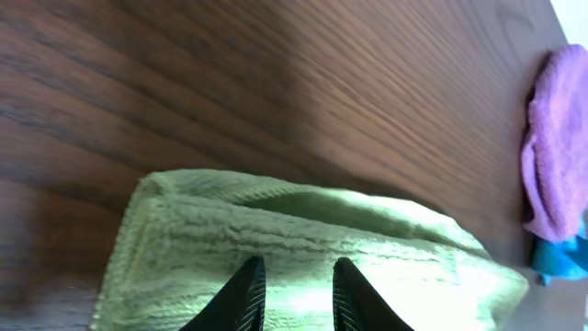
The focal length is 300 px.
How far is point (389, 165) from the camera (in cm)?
18.8
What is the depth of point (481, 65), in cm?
26.2
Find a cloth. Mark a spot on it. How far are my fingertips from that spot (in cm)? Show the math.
Where the fingertips would meet: at (293, 271), depth ≈ 9.5 cm
Cloth: at (554, 156), depth ≈ 34.5 cm
Forward = object depth - fingertip depth = 34.5 - 9.5 = 25.0 cm
Right of the fingertips ≈ 30.2 cm
Down from the fingertips ≈ -4.5 cm
Distance = sqrt(forward^2 + right^2 + down^2) = sqrt(25.0^2 + 30.2^2 + (-4.5)^2) = 39.5 cm
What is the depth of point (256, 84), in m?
0.127
